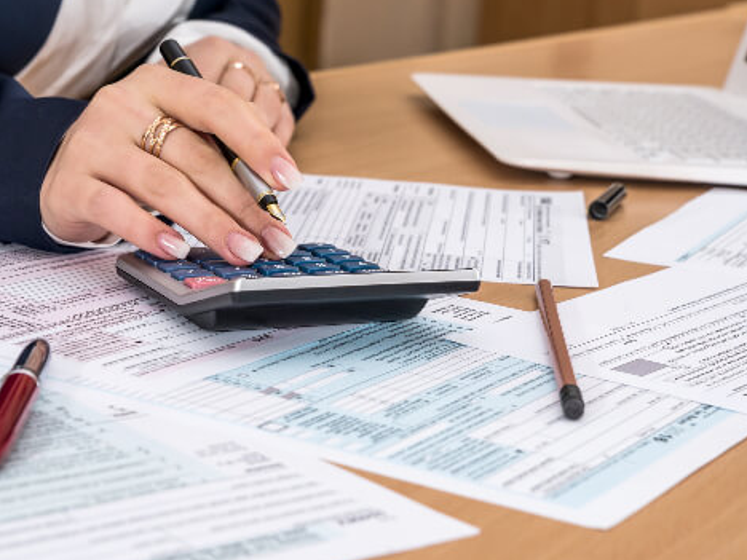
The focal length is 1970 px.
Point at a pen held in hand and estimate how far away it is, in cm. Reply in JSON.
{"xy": [227, 153], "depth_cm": 93.4}
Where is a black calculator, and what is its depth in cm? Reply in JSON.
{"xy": [289, 286], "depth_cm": 82.4}
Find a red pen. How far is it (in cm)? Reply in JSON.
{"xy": [8, 407], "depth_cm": 74.6}
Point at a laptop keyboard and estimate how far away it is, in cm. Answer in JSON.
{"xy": [682, 130], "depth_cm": 132.1}
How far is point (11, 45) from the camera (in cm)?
121.1
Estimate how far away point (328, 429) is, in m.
0.772
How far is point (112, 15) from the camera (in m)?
1.276
